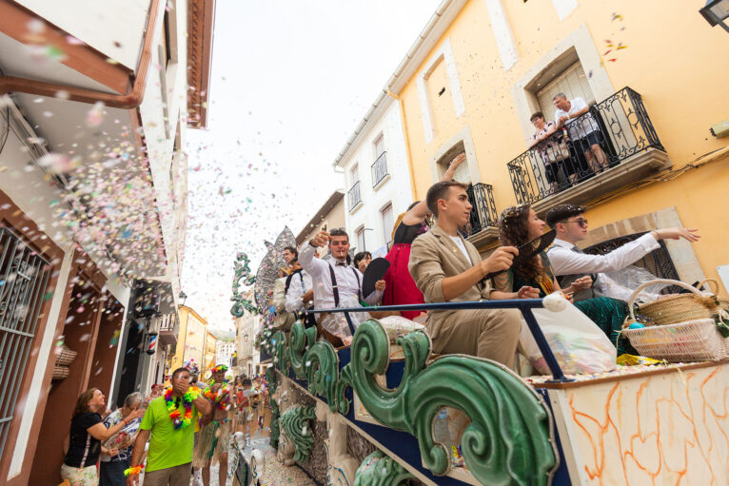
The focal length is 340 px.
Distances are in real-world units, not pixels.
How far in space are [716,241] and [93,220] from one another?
28.6 ft

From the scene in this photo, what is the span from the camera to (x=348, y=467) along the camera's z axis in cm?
265

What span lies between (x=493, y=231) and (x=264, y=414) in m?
9.46

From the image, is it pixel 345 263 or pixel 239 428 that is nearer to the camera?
pixel 345 263

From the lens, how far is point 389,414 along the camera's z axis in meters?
1.76

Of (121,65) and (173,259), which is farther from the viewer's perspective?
(173,259)

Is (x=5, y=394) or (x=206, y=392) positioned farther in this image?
(x=206, y=392)

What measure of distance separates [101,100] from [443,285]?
101 inches

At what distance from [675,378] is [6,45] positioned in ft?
12.3

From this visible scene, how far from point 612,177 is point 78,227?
8.08 meters

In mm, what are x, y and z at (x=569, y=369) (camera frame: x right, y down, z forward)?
(861, 531, 1414)

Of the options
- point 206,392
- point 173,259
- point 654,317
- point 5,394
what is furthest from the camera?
point 173,259

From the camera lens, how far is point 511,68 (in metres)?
8.29

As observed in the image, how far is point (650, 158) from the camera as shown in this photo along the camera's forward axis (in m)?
5.25

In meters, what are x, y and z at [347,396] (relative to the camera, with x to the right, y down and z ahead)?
(-0.13, 1.18, 2.60)

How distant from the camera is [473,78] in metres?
9.31

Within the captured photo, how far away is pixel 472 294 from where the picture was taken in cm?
206

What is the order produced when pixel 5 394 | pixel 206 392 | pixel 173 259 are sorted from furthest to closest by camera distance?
pixel 173 259 → pixel 206 392 → pixel 5 394

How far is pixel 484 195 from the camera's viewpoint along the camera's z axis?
8477 millimetres

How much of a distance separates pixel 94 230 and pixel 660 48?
9355 mm

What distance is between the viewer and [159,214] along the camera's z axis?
464 cm

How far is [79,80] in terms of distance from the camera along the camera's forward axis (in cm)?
221

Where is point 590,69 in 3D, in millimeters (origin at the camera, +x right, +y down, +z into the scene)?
(4381, -3357, 6527)
